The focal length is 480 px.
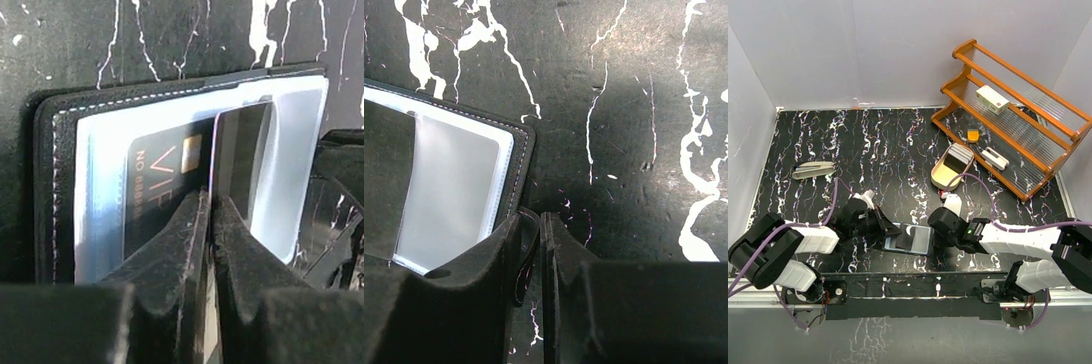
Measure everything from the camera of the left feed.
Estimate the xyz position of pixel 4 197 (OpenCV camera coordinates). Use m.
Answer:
(-0.038, 0.003, 0.107)

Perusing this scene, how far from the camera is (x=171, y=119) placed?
0.14 m

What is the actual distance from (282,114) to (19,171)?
0.395 ft

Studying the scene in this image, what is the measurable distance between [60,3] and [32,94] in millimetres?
20

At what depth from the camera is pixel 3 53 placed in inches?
3.69

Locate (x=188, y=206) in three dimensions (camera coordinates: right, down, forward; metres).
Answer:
(0.002, 0.007, 0.136)

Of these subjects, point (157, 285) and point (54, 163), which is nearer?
point (157, 285)

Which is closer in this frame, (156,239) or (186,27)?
(156,239)

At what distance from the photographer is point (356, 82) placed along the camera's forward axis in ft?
0.88

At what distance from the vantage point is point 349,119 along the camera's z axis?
0.28m

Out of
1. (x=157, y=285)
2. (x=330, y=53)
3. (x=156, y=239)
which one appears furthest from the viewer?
(x=330, y=53)

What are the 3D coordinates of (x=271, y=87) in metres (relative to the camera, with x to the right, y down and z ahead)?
(0.034, -0.036, 0.178)

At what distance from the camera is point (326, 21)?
0.676 feet

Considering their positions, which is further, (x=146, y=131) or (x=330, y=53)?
(x=330, y=53)

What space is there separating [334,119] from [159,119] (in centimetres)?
15.5

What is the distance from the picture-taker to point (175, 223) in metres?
0.12

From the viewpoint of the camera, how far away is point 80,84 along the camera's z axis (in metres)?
0.11

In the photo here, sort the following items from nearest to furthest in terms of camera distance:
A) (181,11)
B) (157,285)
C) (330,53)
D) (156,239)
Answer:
(157,285) < (156,239) < (181,11) < (330,53)

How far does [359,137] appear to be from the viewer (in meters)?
0.24

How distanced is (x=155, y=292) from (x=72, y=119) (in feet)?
0.16

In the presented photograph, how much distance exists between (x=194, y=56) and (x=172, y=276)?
0.253 ft

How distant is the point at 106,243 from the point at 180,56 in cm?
5.6

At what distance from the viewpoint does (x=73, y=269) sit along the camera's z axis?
128 mm
